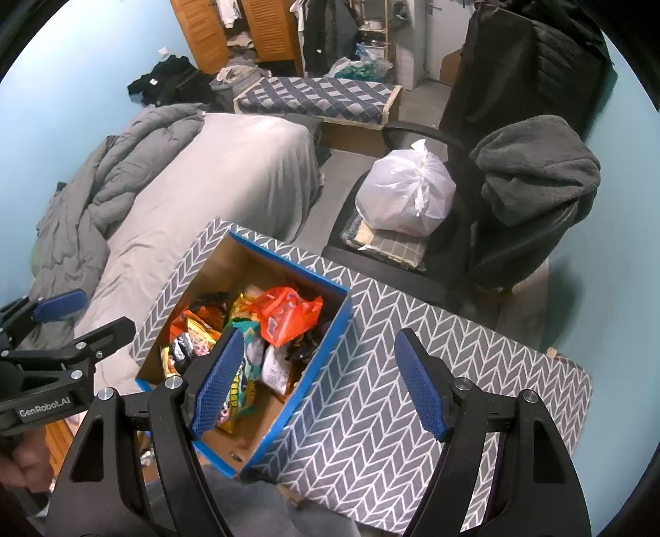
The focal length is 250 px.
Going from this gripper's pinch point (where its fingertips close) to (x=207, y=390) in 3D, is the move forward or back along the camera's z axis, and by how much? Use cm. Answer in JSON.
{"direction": "back", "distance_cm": 5.0}

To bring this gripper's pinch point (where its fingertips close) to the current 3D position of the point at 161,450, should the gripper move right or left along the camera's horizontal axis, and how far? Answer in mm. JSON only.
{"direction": "left", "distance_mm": 48}

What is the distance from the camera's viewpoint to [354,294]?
1.324ft

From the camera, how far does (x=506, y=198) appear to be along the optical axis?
362 millimetres

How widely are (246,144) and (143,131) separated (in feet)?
2.02

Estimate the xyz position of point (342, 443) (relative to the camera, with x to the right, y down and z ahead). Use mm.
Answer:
(30, 247, 298)

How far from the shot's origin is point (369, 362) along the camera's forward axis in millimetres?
351

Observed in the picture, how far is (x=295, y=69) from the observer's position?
5.514 feet

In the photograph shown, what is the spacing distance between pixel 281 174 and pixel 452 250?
0.76 meters

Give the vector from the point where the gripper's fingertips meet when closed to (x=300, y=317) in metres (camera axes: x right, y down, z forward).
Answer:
(-0.026, 0.022, 0.174)

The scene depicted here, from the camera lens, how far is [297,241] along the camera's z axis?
1.28 meters

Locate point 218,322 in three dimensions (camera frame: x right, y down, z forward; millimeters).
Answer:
(-149, 78, 344)

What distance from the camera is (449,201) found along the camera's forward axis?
1.926 feet

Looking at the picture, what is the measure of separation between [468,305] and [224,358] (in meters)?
1.03

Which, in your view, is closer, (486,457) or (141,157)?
(486,457)

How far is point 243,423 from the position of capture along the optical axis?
0.32 m

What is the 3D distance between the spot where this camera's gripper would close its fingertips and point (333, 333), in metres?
0.19

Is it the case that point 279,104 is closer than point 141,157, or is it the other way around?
point 141,157

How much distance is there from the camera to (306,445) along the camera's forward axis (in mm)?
300

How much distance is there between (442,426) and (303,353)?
25.6 cm

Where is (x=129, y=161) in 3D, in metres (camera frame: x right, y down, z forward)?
(-0.957, -0.537, 0.918)

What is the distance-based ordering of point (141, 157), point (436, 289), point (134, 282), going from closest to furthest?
point (436, 289)
point (134, 282)
point (141, 157)

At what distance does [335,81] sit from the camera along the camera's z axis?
1.45 m

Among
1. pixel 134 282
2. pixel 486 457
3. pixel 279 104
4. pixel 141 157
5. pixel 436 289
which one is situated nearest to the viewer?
pixel 486 457

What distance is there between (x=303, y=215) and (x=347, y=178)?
396 millimetres

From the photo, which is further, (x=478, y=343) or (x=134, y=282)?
(x=134, y=282)

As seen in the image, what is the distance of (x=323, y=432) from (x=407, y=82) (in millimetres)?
2498
